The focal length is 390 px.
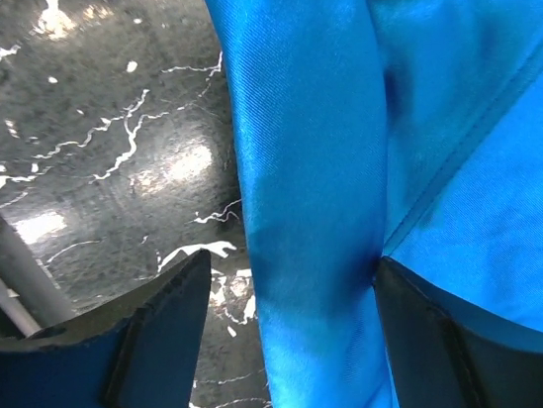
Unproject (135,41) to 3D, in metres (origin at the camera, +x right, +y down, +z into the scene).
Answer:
(-0.047, -0.056, 0.137)

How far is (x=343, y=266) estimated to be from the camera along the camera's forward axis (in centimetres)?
13.4

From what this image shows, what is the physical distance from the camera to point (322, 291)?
13.5 cm

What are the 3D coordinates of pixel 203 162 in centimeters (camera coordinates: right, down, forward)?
(-2.6, -1.6, 15.2)

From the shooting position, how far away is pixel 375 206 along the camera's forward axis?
0.131m

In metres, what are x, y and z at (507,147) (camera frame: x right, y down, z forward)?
(0.088, -0.021, 0.140)

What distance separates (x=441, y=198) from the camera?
0.149 metres

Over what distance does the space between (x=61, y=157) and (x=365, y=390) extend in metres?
0.156

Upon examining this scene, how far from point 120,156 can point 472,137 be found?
5.24 inches

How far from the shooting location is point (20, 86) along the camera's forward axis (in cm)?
14.6

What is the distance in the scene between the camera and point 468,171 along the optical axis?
0.473ft

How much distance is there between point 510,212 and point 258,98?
0.365 ft

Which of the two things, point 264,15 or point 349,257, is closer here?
point 264,15

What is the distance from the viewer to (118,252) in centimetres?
17.0

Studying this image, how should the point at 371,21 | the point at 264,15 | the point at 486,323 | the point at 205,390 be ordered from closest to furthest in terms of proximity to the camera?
the point at 486,323 < the point at 264,15 < the point at 371,21 < the point at 205,390

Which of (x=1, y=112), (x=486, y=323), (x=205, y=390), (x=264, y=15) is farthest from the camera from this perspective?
(x=205, y=390)

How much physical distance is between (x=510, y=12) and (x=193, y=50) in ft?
0.340

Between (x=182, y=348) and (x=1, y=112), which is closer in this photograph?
(x=182, y=348)

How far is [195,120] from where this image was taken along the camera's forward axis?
0.146 m

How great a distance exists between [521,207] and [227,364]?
0.494ft

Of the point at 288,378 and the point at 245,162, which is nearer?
the point at 245,162

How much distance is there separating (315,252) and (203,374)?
0.352 feet

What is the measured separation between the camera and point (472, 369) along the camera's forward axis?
0.065 metres
